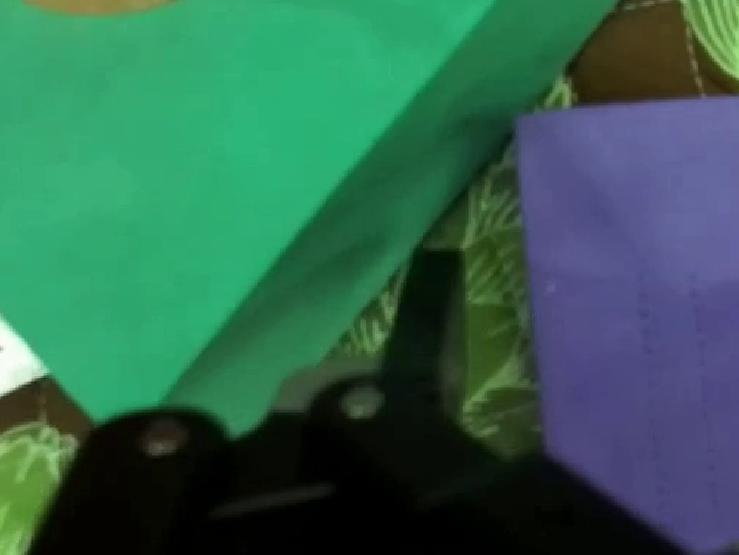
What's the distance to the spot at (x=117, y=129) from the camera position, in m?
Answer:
About 0.174 m
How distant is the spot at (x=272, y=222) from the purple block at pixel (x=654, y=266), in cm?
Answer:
About 5.7 cm
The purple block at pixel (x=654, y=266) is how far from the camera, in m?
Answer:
About 0.154 m
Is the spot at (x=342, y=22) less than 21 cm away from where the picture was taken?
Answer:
Yes
